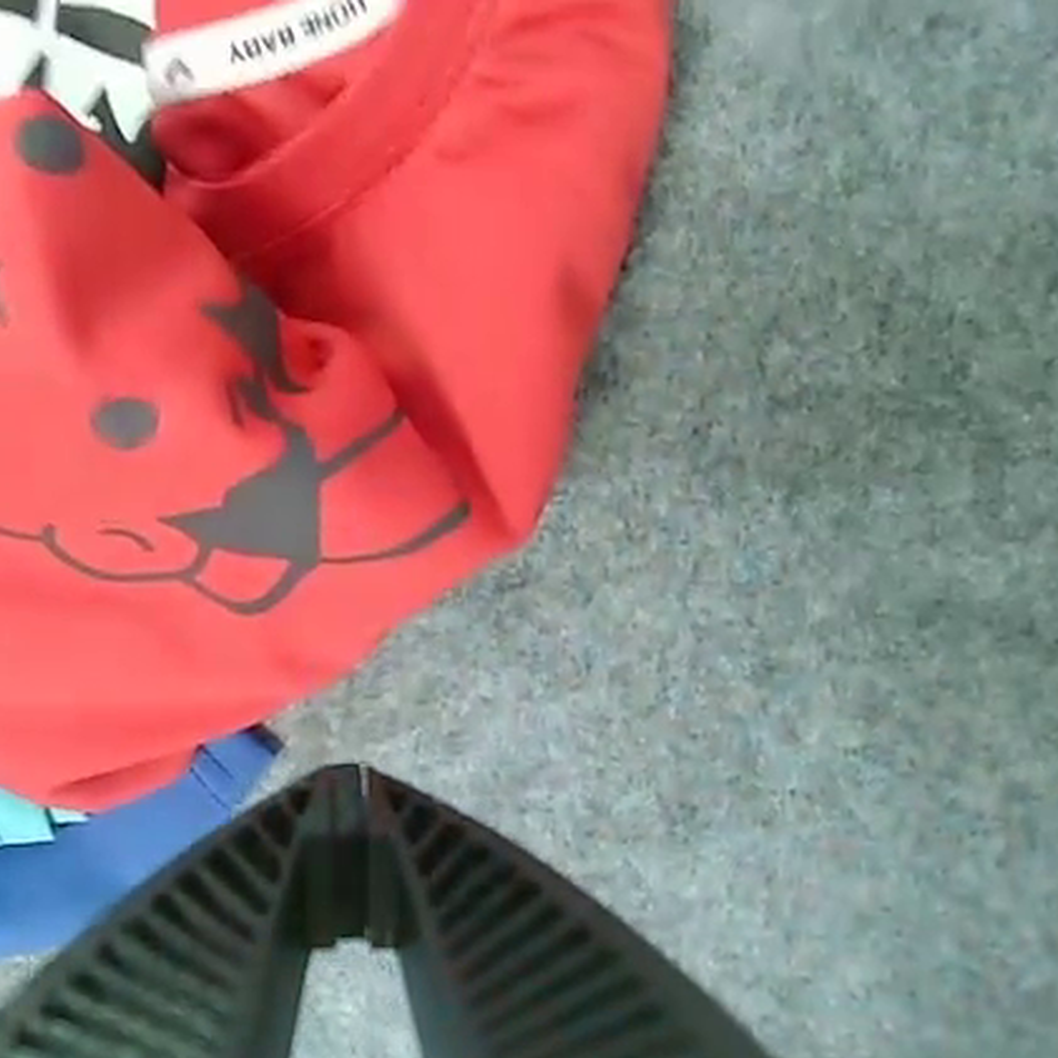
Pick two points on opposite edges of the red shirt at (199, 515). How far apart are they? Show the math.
True size ≈ 11.1 cm
Edges: (112, 155), (249, 722)
Size in pixels = sqrt((249 - 112)^2 + (722 - 155)^2) = 583 px
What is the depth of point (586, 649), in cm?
25.8
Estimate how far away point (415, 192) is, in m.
0.217
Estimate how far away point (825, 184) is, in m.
0.245
